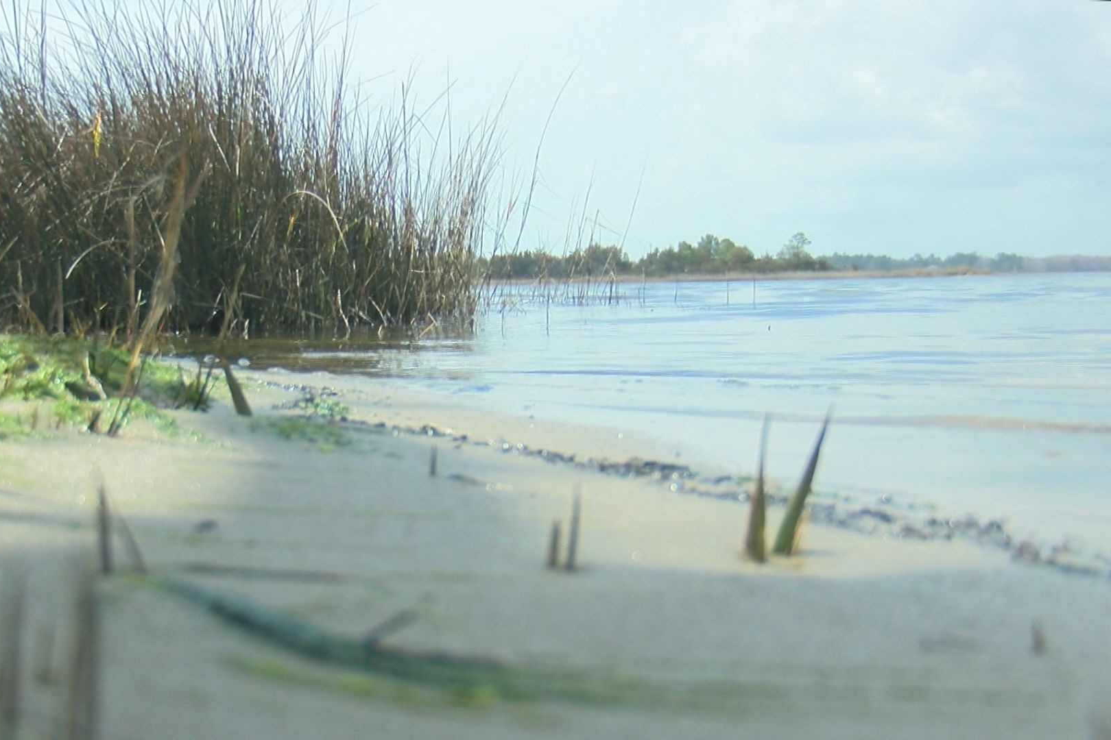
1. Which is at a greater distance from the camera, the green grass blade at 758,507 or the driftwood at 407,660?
the green grass blade
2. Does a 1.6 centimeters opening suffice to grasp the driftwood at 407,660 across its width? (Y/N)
N
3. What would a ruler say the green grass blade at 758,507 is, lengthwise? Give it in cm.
7.7 centimeters
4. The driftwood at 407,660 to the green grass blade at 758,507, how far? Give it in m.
0.248 meters
